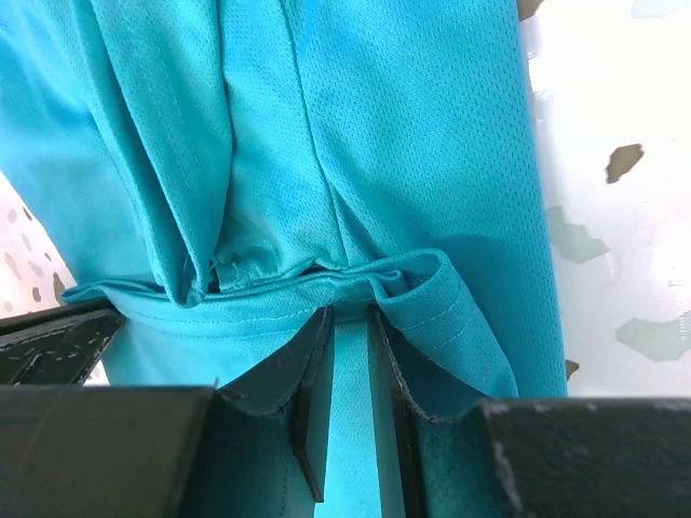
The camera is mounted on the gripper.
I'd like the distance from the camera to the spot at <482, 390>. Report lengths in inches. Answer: 5.2in
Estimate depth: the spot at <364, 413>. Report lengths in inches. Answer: 6.4in
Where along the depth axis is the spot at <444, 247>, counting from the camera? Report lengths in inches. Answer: 5.1in
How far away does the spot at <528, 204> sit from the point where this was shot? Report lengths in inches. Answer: 4.5in
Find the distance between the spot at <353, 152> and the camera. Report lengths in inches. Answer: 5.1in
